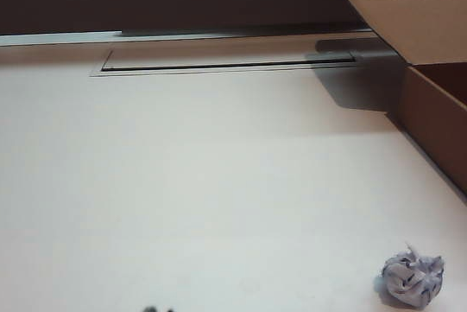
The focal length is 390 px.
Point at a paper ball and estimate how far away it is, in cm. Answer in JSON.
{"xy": [413, 279], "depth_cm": 23.3}
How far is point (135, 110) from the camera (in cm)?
47.9
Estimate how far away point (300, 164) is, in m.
0.368
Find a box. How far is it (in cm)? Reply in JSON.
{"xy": [432, 124], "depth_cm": 35.8}
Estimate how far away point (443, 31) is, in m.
0.444
